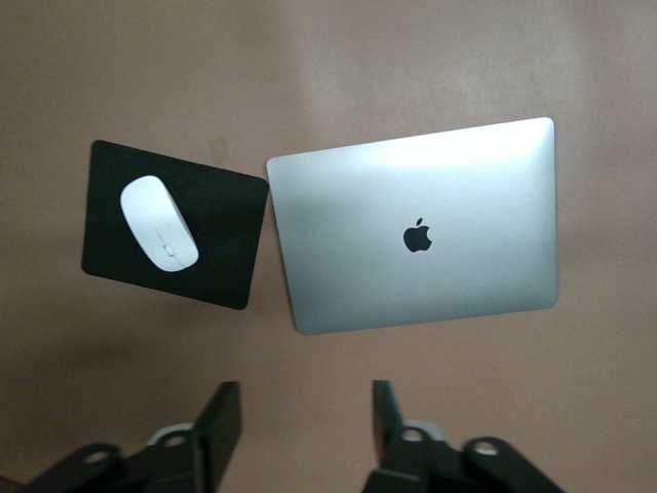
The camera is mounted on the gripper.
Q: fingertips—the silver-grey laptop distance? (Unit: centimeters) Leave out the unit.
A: 31
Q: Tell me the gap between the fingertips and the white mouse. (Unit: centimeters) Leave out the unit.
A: 34
